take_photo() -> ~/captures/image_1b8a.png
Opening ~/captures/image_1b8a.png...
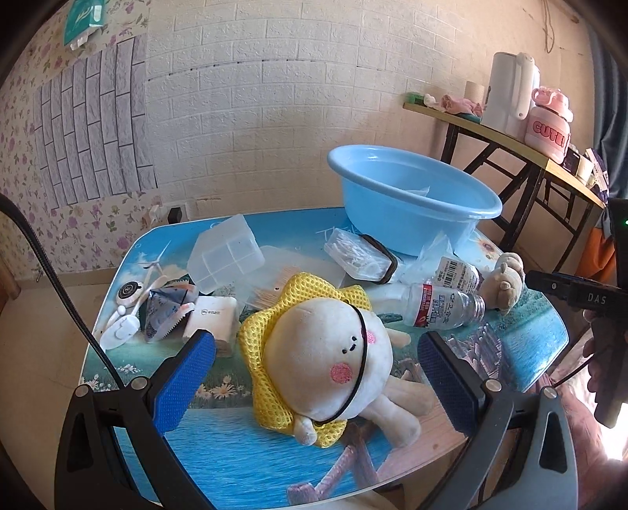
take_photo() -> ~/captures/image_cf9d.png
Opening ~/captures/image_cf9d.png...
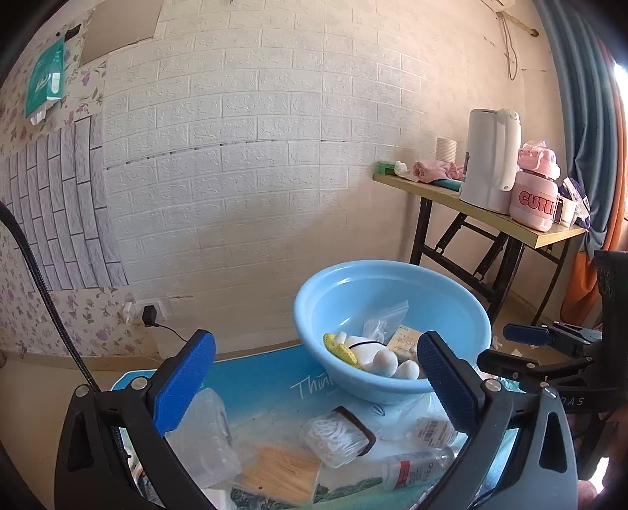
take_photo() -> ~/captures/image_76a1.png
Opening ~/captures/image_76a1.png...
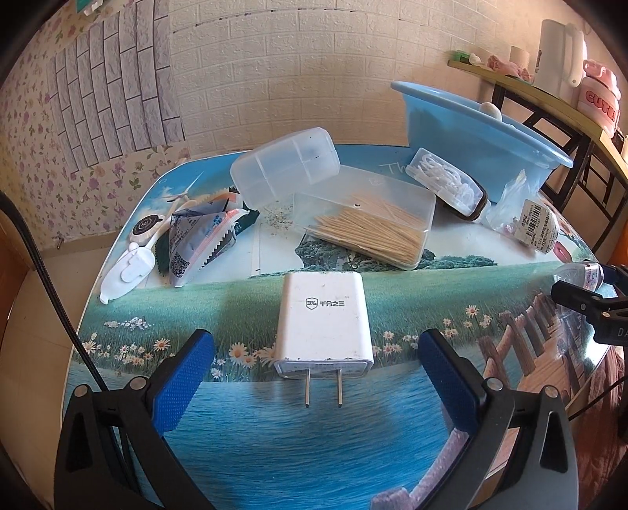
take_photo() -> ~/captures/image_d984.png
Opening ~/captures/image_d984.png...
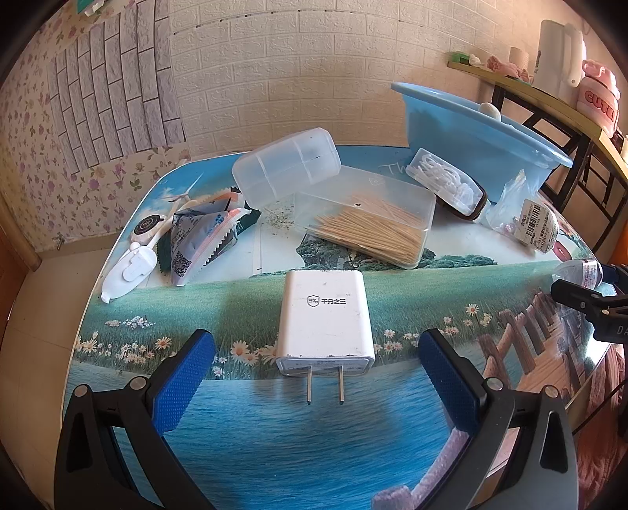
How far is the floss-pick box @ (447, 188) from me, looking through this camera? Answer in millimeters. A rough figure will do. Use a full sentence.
The camera is separated from the floss-pick box @ (447, 188) by 147 mm.
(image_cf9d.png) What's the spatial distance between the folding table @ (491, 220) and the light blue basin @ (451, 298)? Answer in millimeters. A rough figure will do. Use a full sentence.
distance from the folding table @ (491, 220) to the light blue basin @ (451, 298) is roughly 202 mm
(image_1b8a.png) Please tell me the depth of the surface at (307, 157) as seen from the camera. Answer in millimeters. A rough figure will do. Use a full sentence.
Looking through the camera, the surface at (307, 157) is about 769 mm away.
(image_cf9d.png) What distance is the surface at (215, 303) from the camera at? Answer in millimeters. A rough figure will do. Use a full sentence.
Along the camera's viewing axis, the surface at (215, 303) is 789 mm out.
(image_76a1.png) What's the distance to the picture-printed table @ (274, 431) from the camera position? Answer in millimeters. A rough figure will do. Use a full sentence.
The range from the camera to the picture-printed table @ (274, 431) is 84 mm.
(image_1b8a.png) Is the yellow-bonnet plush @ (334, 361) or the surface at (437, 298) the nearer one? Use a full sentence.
Of the yellow-bonnet plush @ (334, 361) and the surface at (437, 298), the shallower in depth is the yellow-bonnet plush @ (334, 361).
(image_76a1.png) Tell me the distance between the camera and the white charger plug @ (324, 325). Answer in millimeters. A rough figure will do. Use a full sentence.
Measured from the camera, the white charger plug @ (324, 325) is 93 mm away.
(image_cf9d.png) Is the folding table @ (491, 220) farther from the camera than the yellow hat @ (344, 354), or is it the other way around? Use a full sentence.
Checking the folding table @ (491, 220) against the yellow hat @ (344, 354), the farther from the camera turns out to be the folding table.
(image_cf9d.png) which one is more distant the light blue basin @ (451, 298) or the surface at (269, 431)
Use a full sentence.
Between the surface at (269, 431) and the light blue basin @ (451, 298), the one that lies farther from the camera is the light blue basin @ (451, 298).
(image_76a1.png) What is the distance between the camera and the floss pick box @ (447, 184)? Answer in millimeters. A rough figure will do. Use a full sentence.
The distance between the lens and the floss pick box @ (447, 184) is 145 mm.
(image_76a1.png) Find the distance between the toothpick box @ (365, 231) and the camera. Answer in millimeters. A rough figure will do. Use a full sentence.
The z-distance from the camera to the toothpick box @ (365, 231) is 155 mm.
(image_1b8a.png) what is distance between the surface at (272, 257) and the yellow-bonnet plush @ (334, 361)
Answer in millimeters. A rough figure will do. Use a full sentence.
Between the surface at (272, 257) and the yellow-bonnet plush @ (334, 361), the distance is 179 mm.
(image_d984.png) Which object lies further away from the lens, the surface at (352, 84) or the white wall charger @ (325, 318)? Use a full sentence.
Of the surface at (352, 84) and the white wall charger @ (325, 318), the more remote from the camera is the surface at (352, 84).
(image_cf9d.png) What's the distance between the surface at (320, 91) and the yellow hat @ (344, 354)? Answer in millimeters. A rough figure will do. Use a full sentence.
The Euclidean distance from the surface at (320, 91) to the yellow hat @ (344, 354) measures 706 mm.
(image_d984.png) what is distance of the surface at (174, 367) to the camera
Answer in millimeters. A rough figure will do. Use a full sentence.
The picture puts the surface at (174, 367) at a depth of 72 mm.
